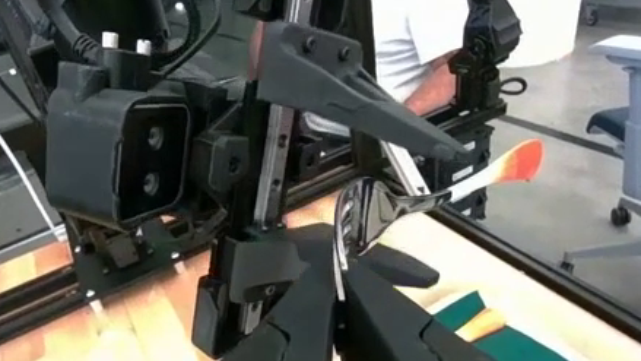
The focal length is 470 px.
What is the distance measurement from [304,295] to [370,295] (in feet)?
0.040

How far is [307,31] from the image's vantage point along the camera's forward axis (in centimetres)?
18.1

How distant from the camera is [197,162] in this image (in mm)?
197

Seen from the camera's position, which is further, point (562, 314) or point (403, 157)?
point (403, 157)

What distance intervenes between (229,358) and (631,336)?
0.455 meters

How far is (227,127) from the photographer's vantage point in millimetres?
203

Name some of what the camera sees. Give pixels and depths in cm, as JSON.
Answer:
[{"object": "white shirt", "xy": [422, 13], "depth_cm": 110.5}]

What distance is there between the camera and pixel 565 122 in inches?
91.83

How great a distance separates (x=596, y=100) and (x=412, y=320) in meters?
2.789

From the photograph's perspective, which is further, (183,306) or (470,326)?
(183,306)

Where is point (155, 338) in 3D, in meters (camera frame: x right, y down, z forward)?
(-0.176, 0.168, 0.481)

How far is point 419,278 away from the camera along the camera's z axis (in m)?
0.188

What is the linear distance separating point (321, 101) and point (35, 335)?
19.80 inches

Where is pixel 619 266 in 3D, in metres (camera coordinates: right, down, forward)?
(0.936, 0.273, 1.546)

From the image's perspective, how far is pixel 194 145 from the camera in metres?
0.198

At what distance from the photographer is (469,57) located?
2.494 ft

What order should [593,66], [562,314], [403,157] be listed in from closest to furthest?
[562,314]
[403,157]
[593,66]

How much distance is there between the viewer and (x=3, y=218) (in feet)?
7.653
